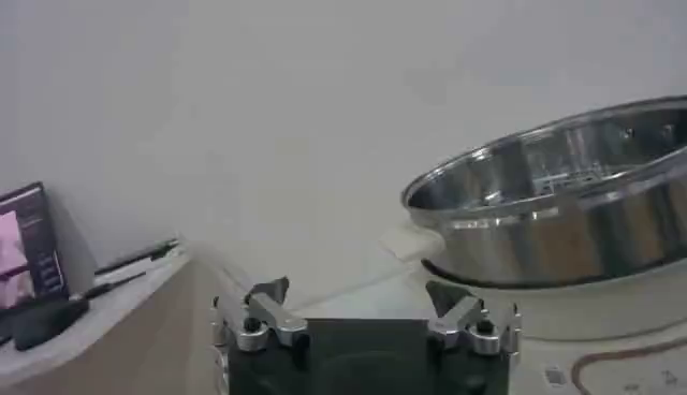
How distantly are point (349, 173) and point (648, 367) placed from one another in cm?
52.3

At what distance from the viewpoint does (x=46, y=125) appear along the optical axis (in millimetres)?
734

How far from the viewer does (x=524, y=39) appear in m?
0.620

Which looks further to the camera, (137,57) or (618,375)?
(137,57)

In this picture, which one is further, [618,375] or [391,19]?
[391,19]

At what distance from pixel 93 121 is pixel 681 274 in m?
0.916

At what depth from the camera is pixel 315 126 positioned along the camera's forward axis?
69.4 centimetres

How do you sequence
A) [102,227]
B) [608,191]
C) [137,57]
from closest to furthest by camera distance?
1. [608,191]
2. [137,57]
3. [102,227]

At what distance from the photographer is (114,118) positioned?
2.370 feet

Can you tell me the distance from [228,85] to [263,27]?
0.128m

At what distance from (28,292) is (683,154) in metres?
1.031

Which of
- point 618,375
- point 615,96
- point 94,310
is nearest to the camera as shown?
point 618,375

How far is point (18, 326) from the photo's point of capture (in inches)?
19.50

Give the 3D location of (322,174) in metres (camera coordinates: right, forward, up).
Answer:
(-0.037, 0.714, 0.047)

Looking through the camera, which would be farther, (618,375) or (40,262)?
(40,262)

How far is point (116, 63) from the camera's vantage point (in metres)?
0.699

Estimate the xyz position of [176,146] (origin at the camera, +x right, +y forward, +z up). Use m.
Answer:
(-0.339, 0.726, 0.106)

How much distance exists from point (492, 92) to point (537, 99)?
0.082 meters

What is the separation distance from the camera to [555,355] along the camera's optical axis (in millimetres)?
305

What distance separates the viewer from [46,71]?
2.334 ft

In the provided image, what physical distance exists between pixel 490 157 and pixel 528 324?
0.257 meters

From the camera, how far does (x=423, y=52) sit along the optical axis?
644mm

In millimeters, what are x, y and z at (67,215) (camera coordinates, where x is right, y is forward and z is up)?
(-605, 775, -38)
